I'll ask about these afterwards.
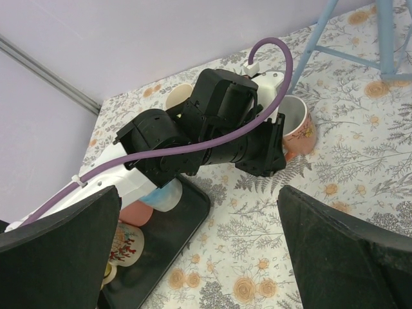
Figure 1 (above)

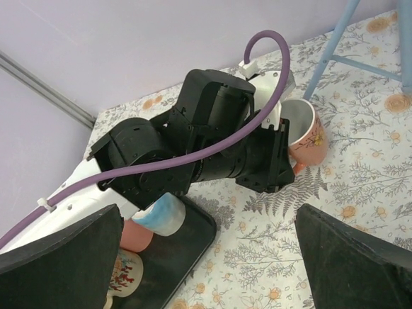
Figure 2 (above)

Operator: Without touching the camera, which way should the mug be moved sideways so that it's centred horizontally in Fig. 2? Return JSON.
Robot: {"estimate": "left"}
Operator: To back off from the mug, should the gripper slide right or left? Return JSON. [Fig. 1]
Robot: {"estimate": "left"}
